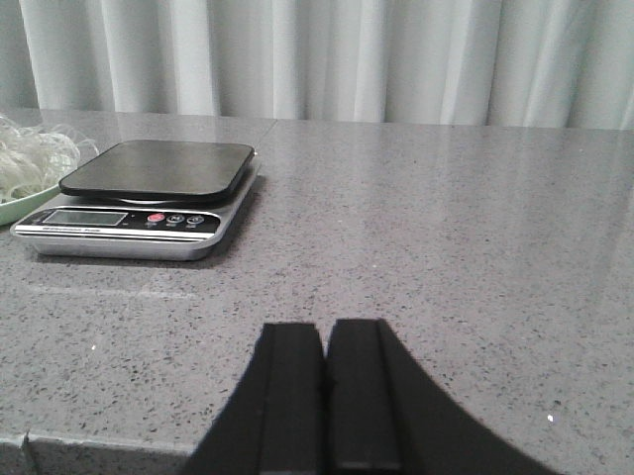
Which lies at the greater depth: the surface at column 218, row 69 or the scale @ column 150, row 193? the surface at column 218, row 69
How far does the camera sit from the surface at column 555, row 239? 15.6 inches
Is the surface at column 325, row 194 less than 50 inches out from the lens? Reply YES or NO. YES
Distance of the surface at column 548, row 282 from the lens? 13.2 inches
